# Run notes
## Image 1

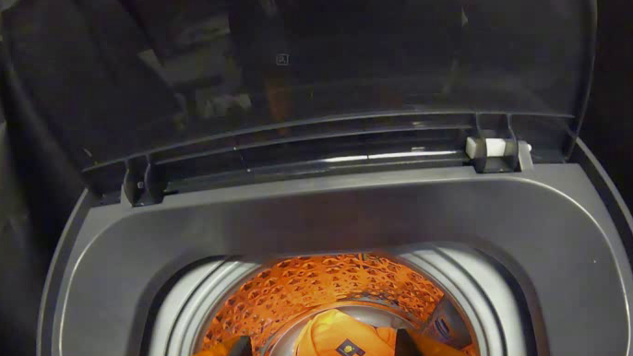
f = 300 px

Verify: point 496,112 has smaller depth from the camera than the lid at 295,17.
No
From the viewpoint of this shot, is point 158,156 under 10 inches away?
Yes
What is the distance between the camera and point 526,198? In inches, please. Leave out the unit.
5.6
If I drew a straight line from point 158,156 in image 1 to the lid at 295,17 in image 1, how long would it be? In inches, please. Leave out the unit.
5.2
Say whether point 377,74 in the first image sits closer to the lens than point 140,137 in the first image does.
Yes
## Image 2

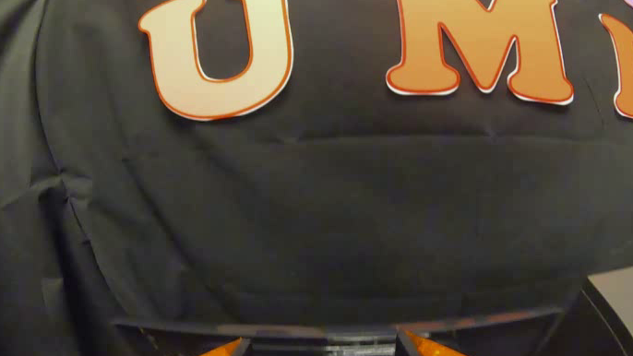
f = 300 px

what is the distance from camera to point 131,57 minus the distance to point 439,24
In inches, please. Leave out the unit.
3.4
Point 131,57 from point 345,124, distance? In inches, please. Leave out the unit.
18.3
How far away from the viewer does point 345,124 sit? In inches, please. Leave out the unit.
18.3
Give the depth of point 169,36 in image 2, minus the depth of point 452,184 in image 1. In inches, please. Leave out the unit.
11.6
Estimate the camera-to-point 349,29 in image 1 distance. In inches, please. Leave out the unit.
5.1
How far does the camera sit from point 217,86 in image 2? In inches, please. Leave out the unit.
18.4
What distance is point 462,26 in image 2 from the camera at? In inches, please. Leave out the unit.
14.8
